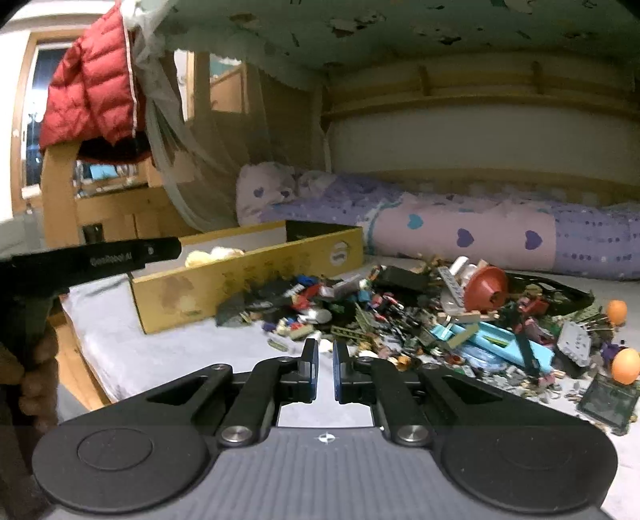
### Verify: the yellow cardboard box at (247, 277) has smaller depth from the camera than the spot at (501, 280). Yes or no?
no

### Report the depth value at the spot at (239, 152). Answer in a sentence.
The distance from the camera to the spot at (239, 152) is 1183 mm.

### The spot at (180, 203) or the spot at (271, 167): which one is nearer the camera? Answer in a sentence.
Of the spot at (180, 203) and the spot at (271, 167), the lower depth value goes to the spot at (180, 203).

### Quick one: depth of the spot at (185, 351)? Answer in a sentence.
The z-distance from the camera to the spot at (185, 351) is 370 mm.

### Distance of the spot at (501, 280) relative to the yellow cardboard box at (247, 277)? Answer in a sentence.
A straight line from the yellow cardboard box at (247, 277) to the spot at (501, 280) would be 410 mm long.

### Pick the nearer of the spot at (413, 203) and the spot at (215, 85). Answer in a sentence.
Comparing the spot at (413, 203) with the spot at (215, 85), the nearer to the camera is the spot at (413, 203).

